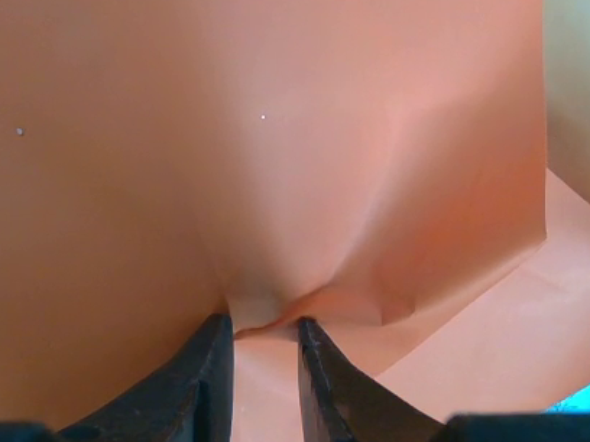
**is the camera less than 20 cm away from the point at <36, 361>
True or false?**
True

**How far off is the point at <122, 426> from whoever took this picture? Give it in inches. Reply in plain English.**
The camera is separated from the point at <122, 426> by 2.9 in.

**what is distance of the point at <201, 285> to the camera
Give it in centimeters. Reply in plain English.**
The point at <201, 285> sits 14.1 cm from the camera.

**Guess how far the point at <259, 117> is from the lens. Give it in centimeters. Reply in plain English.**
The z-distance from the camera to the point at <259, 117> is 12.8 cm.

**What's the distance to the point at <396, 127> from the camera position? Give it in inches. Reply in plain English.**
The range from the camera to the point at <396, 127> is 5.8 in.

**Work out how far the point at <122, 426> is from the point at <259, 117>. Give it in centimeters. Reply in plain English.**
A string stretched from the point at <122, 426> to the point at <259, 117> would measure 7.6 cm.

